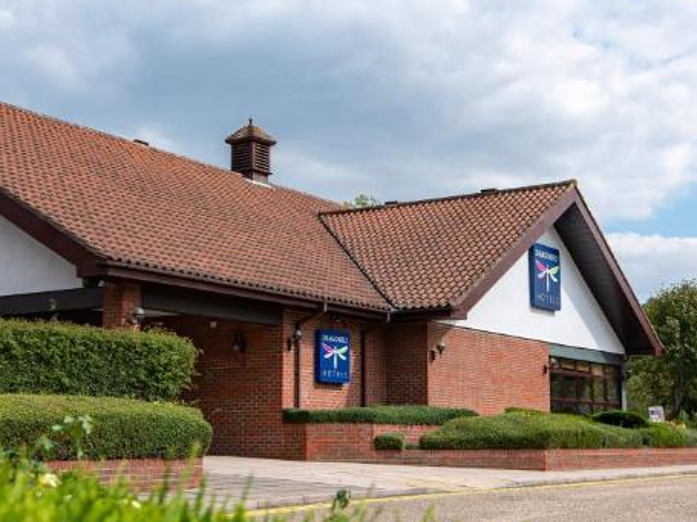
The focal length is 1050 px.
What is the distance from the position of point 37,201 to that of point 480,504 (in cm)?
1085

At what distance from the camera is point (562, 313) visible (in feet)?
106

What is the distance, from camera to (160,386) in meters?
17.6

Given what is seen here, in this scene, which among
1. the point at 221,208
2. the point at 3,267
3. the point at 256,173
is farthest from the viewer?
the point at 256,173

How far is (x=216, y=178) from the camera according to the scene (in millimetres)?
28717

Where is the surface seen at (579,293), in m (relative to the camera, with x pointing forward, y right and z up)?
(33.63, 7.37, -1.03)

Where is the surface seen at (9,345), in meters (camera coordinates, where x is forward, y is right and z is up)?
(15.58, -5.02, -1.25)

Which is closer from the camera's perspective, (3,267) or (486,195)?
(3,267)

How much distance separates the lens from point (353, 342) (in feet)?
83.4

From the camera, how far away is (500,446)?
2238 centimetres

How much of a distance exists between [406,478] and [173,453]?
423cm

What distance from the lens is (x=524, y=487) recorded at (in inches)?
665

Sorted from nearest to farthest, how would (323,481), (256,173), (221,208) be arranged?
(323,481), (221,208), (256,173)

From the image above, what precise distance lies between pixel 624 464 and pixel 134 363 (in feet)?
46.2

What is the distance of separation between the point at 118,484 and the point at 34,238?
17032 mm

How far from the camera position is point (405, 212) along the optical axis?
32112 mm

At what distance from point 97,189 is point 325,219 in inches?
403

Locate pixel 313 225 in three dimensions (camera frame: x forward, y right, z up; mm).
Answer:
(30287, -1015, 1004)

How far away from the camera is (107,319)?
18.9 m

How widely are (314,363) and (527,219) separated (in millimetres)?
8545

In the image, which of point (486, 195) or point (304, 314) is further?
point (486, 195)

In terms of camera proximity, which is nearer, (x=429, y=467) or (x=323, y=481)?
(x=323, y=481)

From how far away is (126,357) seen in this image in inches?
669
